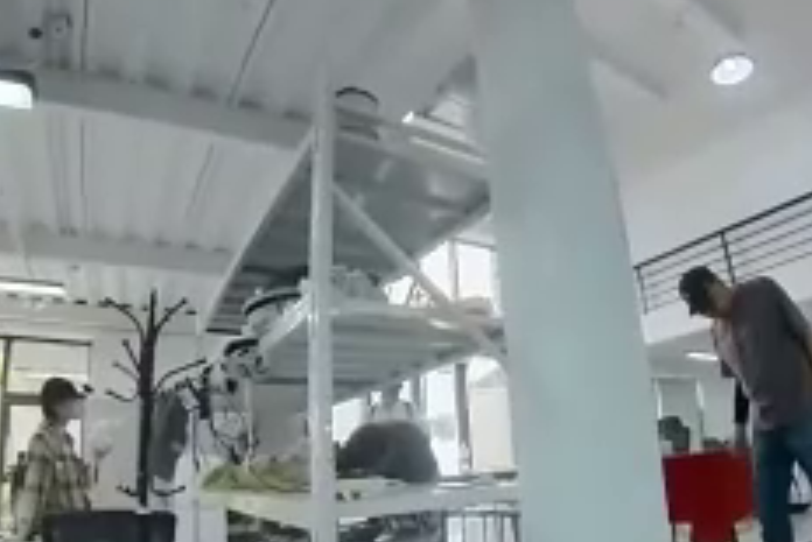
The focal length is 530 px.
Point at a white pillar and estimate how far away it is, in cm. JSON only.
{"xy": [568, 351], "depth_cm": 104.1}
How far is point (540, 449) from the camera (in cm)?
103.6
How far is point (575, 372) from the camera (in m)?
1.030
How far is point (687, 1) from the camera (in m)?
4.587
